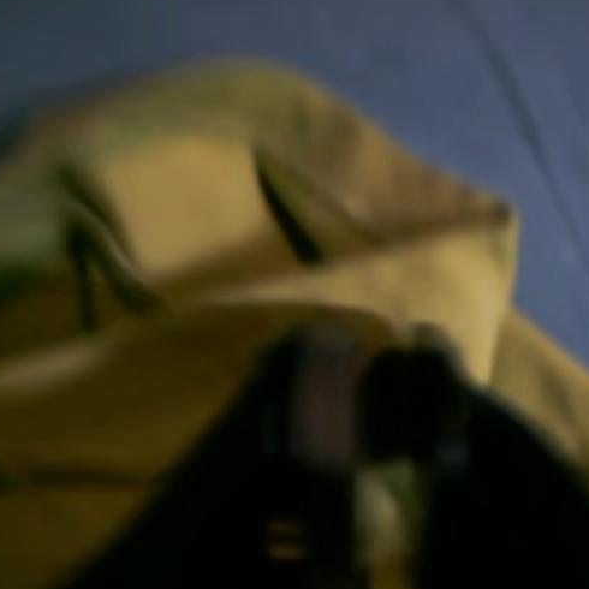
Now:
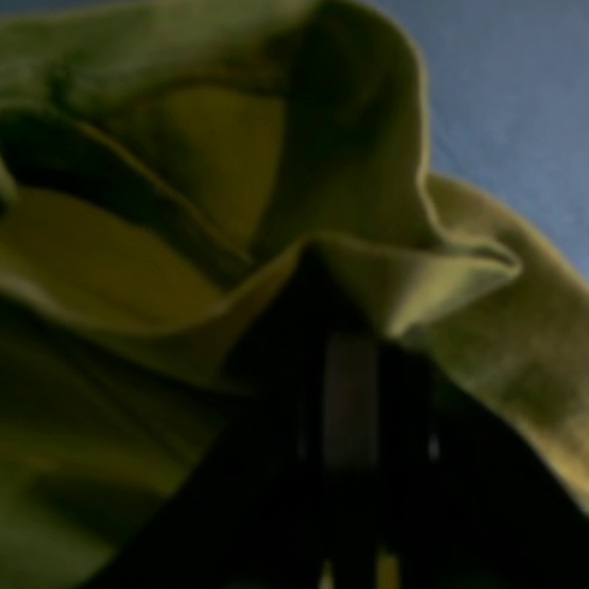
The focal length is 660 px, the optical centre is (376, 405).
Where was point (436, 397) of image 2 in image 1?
on the gripper
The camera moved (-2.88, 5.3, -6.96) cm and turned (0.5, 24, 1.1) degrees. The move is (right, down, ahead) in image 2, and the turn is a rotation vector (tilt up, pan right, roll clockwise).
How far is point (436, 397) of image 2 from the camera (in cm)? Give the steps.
Same point in image 1: it moves with the camera, so can't triangulate
Depth ~ 9.4 cm
